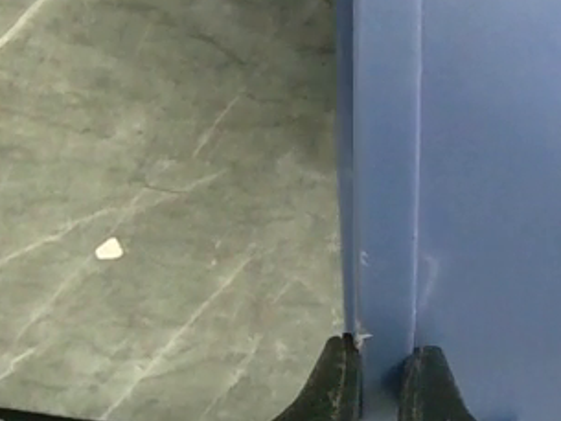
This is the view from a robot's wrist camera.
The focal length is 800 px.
Q1. Please tell me the depth of the spot at (6, 386) as seen from the camera. Roughly is fine.
A1. That's 33 centimeters.

Q2. Find the depth of the spot at (313, 293). Roughly is fine.
A2. Around 37 centimeters.

Q3. is the camera less than 60 centimeters away from the spot at (56, 103)
A3. Yes.

